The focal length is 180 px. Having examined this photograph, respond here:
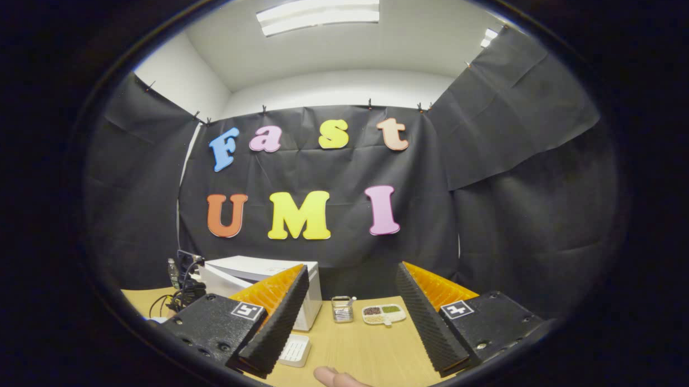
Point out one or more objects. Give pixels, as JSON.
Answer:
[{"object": "microwave", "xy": [311, 296]}]

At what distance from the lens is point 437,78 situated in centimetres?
179.4

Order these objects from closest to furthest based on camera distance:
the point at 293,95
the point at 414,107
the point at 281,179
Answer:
the point at 281,179
the point at 414,107
the point at 293,95

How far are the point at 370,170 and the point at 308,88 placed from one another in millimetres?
1534

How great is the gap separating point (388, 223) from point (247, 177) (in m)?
0.908

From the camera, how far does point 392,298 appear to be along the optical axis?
733 mm

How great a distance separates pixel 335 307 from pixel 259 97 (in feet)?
8.002

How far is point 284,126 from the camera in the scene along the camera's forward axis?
3.710ft

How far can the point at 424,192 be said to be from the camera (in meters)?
0.986

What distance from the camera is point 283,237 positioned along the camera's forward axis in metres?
0.908

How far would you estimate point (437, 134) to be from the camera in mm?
1095

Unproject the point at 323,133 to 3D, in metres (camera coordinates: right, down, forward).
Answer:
(-0.144, -0.455, 1.133)

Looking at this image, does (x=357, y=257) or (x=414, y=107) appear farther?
(x=414, y=107)

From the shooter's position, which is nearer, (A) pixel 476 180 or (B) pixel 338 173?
(A) pixel 476 180

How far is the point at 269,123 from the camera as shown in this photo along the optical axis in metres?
1.125

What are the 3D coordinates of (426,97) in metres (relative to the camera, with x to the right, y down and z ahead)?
(0.950, -1.273, 1.641)

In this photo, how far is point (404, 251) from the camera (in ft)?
2.969

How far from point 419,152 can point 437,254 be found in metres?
0.728
